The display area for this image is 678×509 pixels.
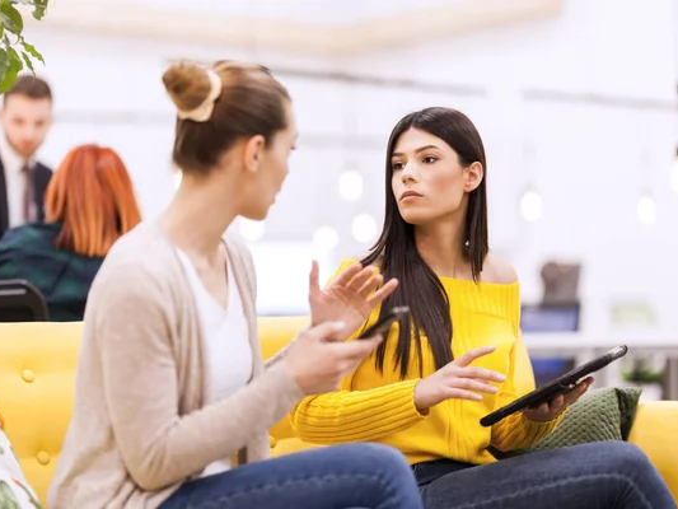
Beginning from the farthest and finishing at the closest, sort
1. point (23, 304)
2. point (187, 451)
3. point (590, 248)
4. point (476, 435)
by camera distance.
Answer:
point (590, 248) > point (23, 304) > point (476, 435) > point (187, 451)

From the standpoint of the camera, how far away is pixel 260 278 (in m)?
17.9

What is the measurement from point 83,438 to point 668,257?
13319 millimetres

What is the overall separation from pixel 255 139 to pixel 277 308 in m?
14.9

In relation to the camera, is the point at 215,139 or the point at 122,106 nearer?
the point at 215,139

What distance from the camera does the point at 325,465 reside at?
2.99m

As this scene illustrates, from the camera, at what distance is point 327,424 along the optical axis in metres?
3.98

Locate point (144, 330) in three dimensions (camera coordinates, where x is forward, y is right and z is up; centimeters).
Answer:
(286, -29, -11)

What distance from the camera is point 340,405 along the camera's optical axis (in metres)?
3.96

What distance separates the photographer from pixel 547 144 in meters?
16.8

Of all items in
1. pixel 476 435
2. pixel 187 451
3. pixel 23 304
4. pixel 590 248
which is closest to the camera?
pixel 187 451

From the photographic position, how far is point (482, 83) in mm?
17209

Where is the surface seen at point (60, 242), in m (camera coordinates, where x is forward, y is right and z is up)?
(6.65, -0.95, 0.04)

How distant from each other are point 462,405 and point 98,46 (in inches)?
506

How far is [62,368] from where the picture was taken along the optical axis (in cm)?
434

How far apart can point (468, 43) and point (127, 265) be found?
48.0 feet

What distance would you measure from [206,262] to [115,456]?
0.40 meters

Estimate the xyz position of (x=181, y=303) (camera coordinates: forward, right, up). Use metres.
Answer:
(2.97, -0.24, -0.07)

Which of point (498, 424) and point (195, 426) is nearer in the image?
point (195, 426)

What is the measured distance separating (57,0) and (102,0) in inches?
61.9

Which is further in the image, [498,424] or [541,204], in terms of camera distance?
[541,204]

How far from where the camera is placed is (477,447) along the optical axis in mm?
4174

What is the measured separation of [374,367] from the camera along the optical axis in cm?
417
